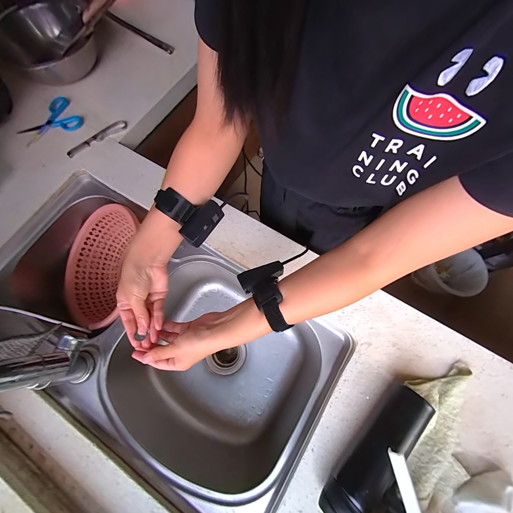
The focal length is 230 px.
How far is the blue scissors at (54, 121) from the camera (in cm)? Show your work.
Opposite edges: (28, 142), (68, 106)
Physical span parallel to the image plane ~ 14.0 cm
Span in pixels = sqrt((68 - 28)**2 + (142 - 106)**2) = 54 px
Distance = focal length * physical span / span in pixels = 230 * 14.0 / 54 = 59.6 cm
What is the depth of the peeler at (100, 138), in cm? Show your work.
Opposite edges: (66, 154), (127, 122)
Physical span parallel to the image plane ~ 17.7 cm
Span in pixels = sqrt((127 - 66)**2 + (154 - 122)**2) = 69 px
Distance = focal length * physical span / span in pixels = 230 * 17.7 / 69 = 59.0 cm
